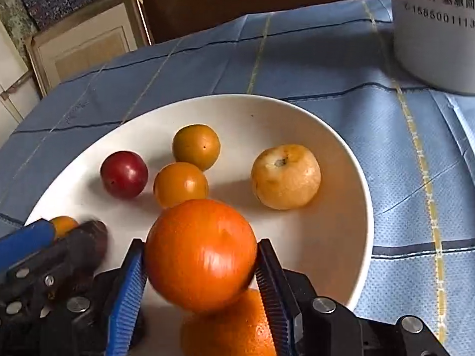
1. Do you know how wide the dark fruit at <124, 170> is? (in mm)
37 mm
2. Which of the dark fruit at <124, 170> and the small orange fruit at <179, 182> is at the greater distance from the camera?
the dark fruit
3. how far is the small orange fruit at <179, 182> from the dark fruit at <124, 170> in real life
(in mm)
55 mm
